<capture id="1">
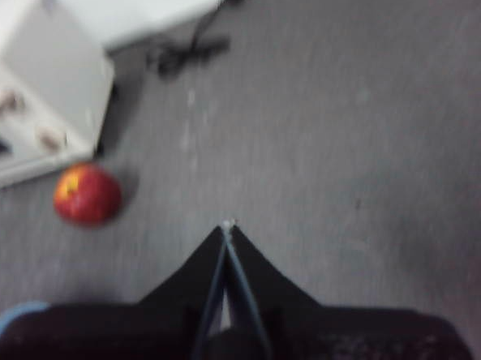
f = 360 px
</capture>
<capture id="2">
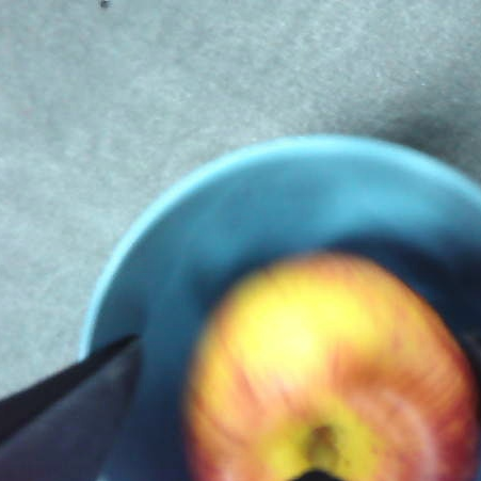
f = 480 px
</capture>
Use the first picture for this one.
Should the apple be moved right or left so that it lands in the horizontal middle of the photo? right
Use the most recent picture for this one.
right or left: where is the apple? right
